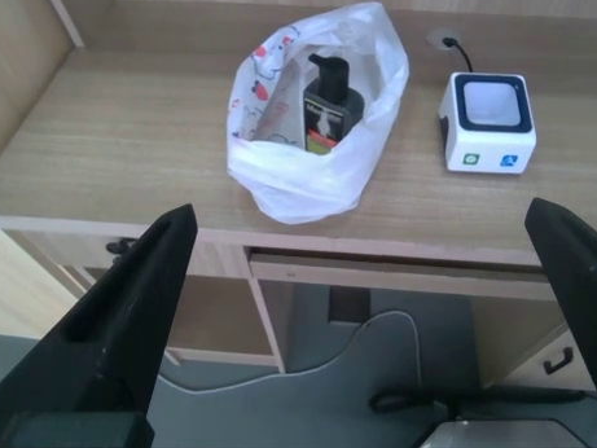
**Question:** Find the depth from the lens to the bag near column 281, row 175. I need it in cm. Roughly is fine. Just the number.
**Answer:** 44

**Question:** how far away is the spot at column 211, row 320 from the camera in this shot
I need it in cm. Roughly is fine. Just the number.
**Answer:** 106

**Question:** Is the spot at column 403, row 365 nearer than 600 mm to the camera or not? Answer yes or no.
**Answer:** no

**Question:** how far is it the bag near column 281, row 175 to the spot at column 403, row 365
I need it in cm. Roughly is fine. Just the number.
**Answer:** 81

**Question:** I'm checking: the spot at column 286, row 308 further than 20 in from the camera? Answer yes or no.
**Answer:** yes

